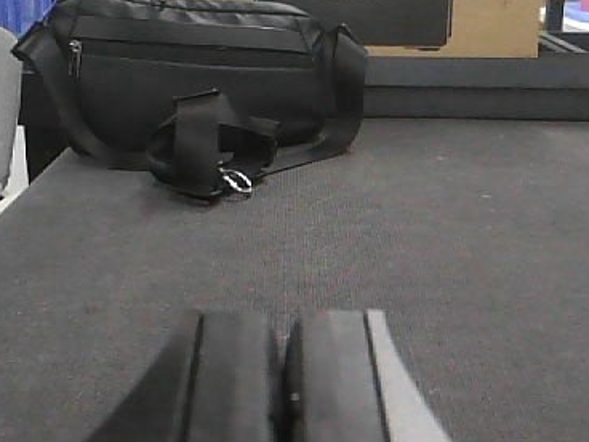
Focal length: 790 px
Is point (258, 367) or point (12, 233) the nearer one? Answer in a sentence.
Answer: Point (258, 367) is the nearer one.
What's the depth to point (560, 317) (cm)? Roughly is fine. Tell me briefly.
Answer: 50 centimeters or so.
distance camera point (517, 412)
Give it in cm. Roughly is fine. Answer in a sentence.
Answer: It's roughly 41 centimeters from the lens.
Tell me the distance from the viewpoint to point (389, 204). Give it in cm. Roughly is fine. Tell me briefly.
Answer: Estimated at 68 centimeters.
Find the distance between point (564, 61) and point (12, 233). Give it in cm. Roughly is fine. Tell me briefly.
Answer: Just about 65 centimeters.
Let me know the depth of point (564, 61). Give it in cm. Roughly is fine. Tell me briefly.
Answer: About 93 centimeters from the camera.
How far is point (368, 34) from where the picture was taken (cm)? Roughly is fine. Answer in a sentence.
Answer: It's about 94 centimeters away.
